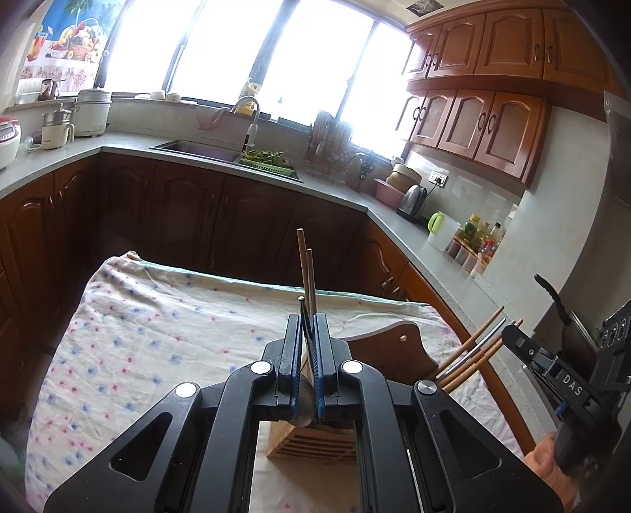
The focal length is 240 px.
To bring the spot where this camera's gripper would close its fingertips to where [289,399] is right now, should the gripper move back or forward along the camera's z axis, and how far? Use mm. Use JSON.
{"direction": "back", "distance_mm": 61}

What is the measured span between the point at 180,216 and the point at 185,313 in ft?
2.96

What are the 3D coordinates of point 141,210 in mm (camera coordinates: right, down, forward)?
(-812, -245, 1011)

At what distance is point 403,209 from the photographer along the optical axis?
53.03 inches

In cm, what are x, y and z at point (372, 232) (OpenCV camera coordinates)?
(32.5, -12.4, 111.4)

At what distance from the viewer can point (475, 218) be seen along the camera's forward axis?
1042mm

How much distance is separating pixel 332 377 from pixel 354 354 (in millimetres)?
126

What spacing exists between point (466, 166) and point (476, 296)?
2.564 feet

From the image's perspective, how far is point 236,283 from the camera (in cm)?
42.1

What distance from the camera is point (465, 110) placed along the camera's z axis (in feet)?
2.88

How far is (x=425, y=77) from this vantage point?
1.03m

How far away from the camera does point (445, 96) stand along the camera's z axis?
1.01 metres

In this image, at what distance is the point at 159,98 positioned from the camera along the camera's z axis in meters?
1.18

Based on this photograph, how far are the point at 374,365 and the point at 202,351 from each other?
0.729ft

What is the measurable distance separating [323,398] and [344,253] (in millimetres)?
1264

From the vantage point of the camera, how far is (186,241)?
3.762 feet

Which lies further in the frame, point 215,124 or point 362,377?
point 215,124

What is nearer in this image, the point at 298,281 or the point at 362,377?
the point at 362,377

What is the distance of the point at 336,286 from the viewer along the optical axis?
4.392ft

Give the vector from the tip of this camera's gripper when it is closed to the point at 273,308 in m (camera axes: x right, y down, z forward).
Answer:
(-0.052, 0.051, 0.283)

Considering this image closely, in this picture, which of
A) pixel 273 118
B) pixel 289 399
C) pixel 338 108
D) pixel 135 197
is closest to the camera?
pixel 289 399

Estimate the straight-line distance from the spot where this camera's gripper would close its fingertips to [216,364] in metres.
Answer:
0.22

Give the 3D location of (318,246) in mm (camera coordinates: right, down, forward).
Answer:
(78, -68, 1273)

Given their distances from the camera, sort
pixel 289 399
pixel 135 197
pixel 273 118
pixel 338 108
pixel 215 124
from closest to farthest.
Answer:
pixel 289 399
pixel 135 197
pixel 215 124
pixel 273 118
pixel 338 108

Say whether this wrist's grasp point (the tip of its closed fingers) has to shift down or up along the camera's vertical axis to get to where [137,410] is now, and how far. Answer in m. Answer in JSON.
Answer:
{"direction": "down", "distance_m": 0.132}

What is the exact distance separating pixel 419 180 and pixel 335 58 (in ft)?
3.64

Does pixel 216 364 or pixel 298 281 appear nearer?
pixel 216 364
